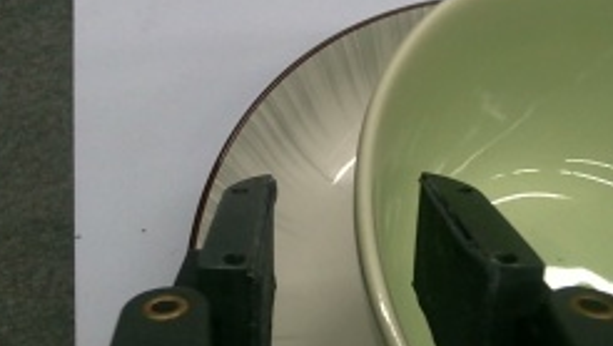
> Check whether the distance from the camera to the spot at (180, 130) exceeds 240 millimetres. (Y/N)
N
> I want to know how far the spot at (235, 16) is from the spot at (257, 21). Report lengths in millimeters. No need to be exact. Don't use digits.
nine millimetres
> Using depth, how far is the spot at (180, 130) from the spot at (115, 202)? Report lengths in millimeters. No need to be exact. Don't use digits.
thirty-one millimetres
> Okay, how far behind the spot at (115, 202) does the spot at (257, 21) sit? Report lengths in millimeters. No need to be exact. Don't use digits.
forty millimetres
